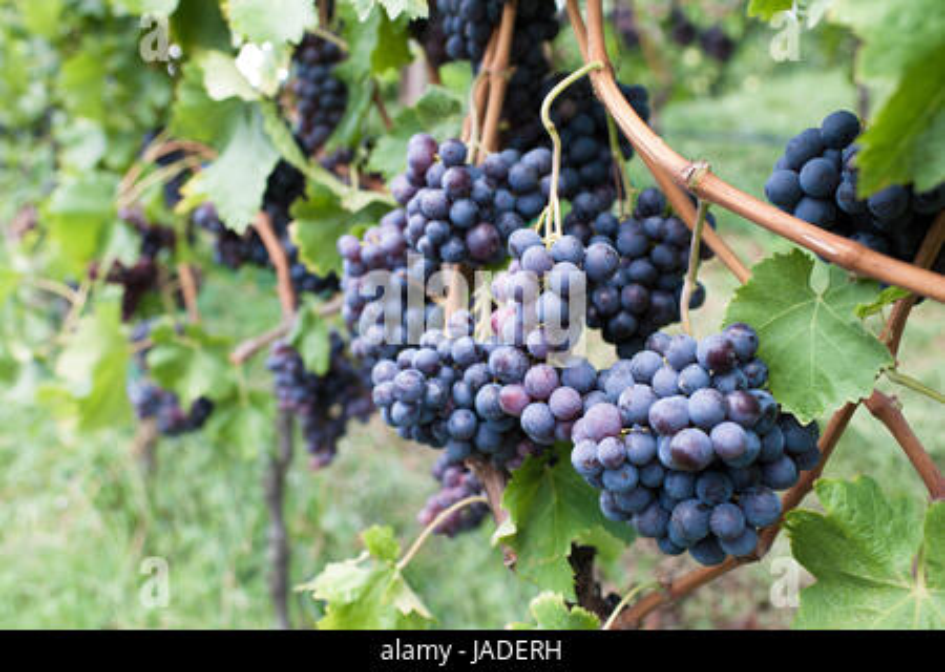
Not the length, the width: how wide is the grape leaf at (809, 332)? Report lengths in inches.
To grasp the grape leaf at (809, 332), the gripper must open about 3.0 in.
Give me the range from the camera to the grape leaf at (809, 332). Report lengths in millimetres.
The grape leaf at (809, 332) has a depth from the camera of 519 mm.
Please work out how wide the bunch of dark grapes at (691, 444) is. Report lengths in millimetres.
The breadth of the bunch of dark grapes at (691, 444) is about 102 mm.
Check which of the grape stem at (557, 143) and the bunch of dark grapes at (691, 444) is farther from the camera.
Of the two, the grape stem at (557, 143) and the bunch of dark grapes at (691, 444), the farther is the grape stem.
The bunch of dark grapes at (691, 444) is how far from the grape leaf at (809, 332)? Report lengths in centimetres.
Straight-line distance, the grape leaf at (809, 332) to the bunch of dark grapes at (691, 444): 9.2 cm.
